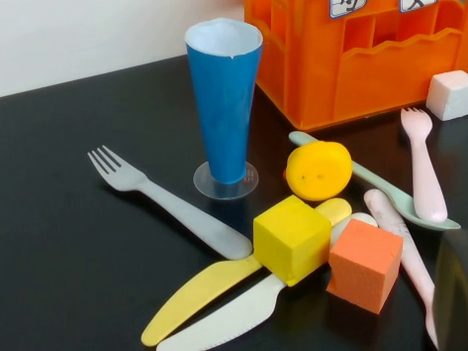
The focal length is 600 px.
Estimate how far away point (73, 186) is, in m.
0.47
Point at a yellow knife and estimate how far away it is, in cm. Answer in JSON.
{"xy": [222, 276], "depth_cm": 38.9}
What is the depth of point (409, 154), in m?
0.51
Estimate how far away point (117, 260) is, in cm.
40.7
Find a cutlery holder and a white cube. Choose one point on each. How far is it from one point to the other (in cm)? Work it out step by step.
Cutlery holder: pixel (365, 62), depth ≈ 51.9 cm
White cube: pixel (453, 92), depth ≈ 53.5 cm
Offset in the image plane ≈ 8.5 cm
Depth offset = 53.5 − 51.9 = 1.6 cm
Straight-line distance = √(offset in the image plane² + depth offset²) = √(8.5² + 1.6²) = 8.6 cm
